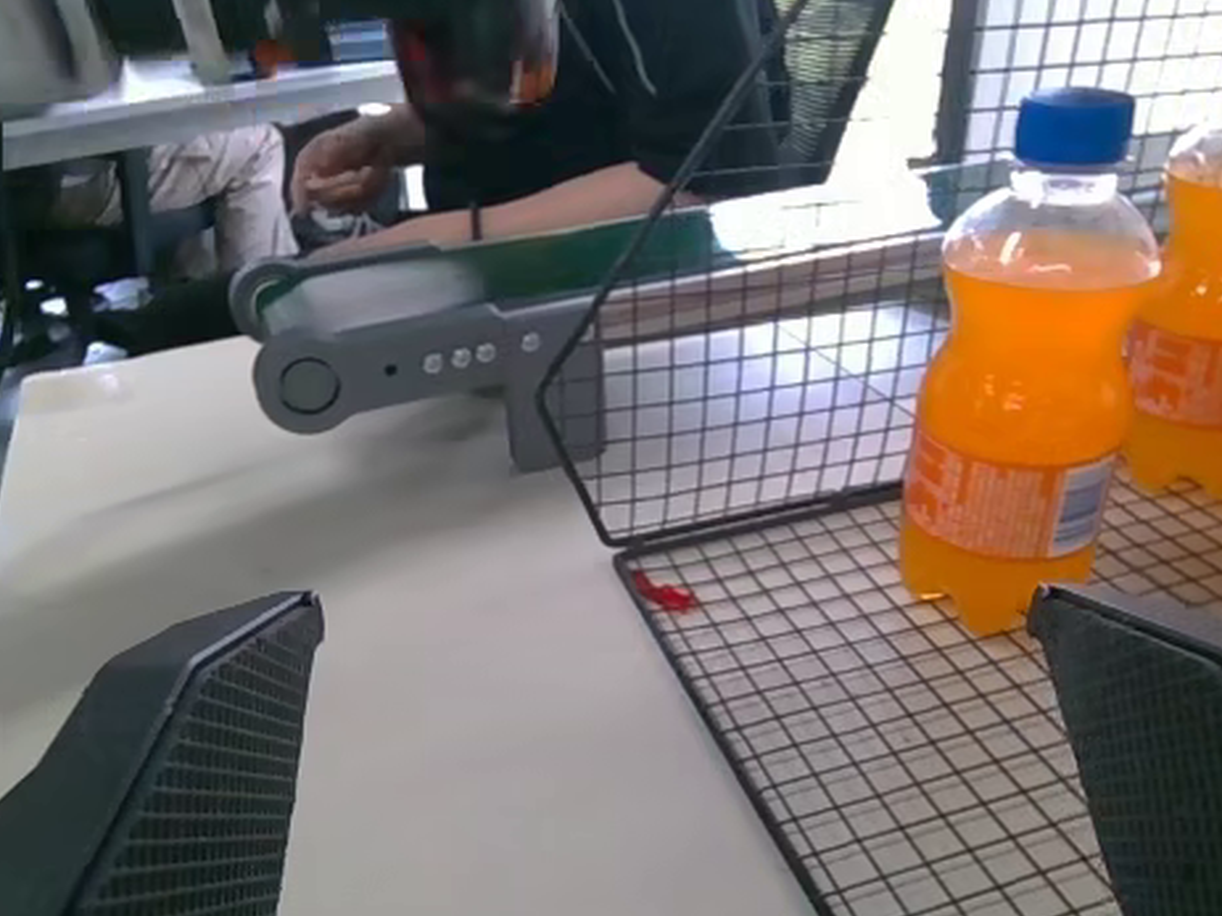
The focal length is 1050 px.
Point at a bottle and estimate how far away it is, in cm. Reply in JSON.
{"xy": [1025, 407], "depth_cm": 30.4}
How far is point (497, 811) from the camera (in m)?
0.299
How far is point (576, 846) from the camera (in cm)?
28.7
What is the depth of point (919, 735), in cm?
31.4
